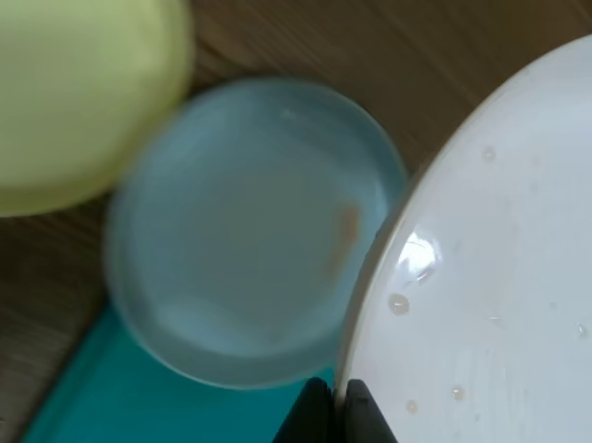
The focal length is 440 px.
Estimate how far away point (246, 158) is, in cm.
27.7
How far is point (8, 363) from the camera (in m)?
0.23
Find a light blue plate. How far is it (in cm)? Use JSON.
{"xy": [261, 191], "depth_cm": 28.2}
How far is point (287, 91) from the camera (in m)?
0.29
